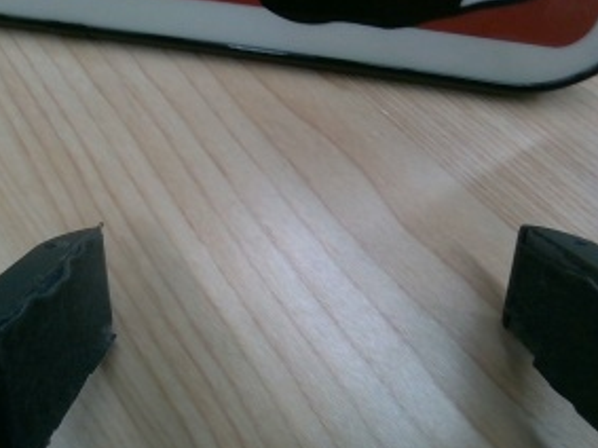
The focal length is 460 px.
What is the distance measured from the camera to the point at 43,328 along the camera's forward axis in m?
0.062

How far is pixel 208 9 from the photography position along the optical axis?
0.400ft

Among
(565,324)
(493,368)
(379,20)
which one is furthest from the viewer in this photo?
(379,20)

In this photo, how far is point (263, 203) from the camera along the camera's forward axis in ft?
0.369

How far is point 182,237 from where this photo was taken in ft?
0.353

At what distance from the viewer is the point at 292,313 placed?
0.330 feet

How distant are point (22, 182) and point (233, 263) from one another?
0.059 m

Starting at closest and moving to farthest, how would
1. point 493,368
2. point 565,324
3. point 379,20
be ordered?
point 565,324, point 493,368, point 379,20

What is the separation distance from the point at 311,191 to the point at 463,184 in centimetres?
3.8

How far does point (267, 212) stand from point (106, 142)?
48 millimetres

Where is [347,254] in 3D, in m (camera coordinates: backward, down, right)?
(-0.107, 0.007, 0.011)

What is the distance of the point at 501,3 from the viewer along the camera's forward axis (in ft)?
0.366

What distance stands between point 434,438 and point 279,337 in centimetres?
3.6

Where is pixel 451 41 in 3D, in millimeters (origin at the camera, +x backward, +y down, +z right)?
(-119, -47, 39)

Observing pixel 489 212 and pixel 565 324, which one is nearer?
pixel 565 324

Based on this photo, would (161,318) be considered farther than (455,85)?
No

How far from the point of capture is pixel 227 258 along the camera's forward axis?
0.347 ft

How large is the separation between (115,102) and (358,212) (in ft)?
0.241

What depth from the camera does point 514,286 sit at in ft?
0.289

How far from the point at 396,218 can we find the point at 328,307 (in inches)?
1.10

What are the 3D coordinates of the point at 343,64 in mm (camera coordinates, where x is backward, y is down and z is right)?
(-128, -44, 12)

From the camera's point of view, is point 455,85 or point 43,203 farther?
point 455,85

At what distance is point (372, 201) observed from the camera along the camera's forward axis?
0.374 ft
